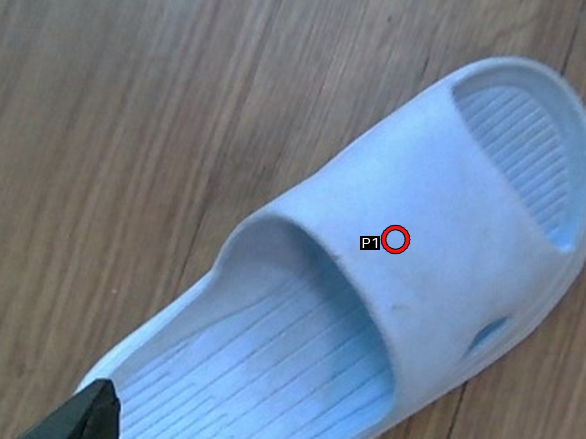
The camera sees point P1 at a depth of 23.3 cm.
